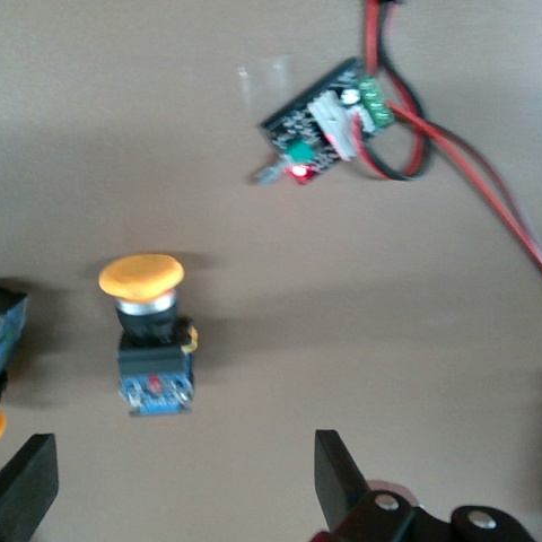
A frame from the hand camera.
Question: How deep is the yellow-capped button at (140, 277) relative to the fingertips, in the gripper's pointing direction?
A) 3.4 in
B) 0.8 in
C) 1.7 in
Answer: C)

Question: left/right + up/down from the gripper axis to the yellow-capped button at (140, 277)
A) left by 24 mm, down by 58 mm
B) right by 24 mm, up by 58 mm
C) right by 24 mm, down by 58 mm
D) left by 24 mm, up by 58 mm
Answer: D)

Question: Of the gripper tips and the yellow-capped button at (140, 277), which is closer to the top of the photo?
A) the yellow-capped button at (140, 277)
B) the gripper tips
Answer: A)

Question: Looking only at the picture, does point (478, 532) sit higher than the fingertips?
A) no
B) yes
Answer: A)

